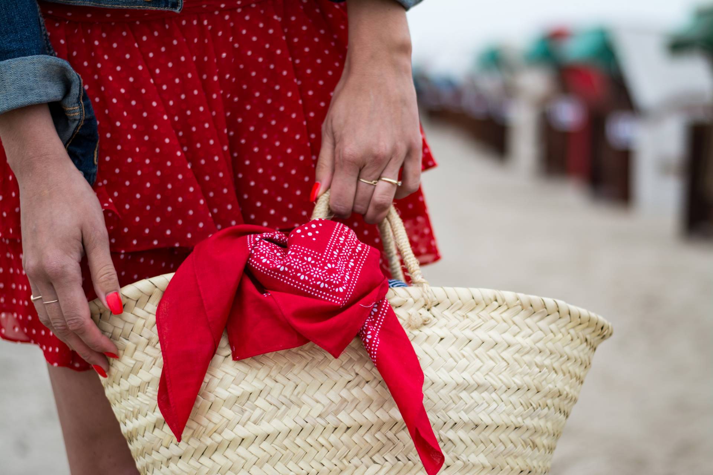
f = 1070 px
**depth check: the straw bag handle at [388, 241] vs the surface at [168, 393], which is farther**
straw bag handle at [388, 241]

**what is distance of the surface at [128, 301] to the camera
Report lengths in millimeters. A rough figure will do.**
765

**Estimate the distance that separates the surface at [168, 393] and the straw bag handle at [388, 241]. Report lengths in millimeters. A rough figure will do.**
230

**How far is it from the surface at [128, 301] over to the surface at [388, 117] in millimeters? A rough figure will do.**
237

**What's the distance from my viewpoint to the surface at [388, 117] in millimeters? A rough figure will do.**
814

**depth of the surface at [126, 149]
Report lengths in millimeters. A rough figure will do.**
816

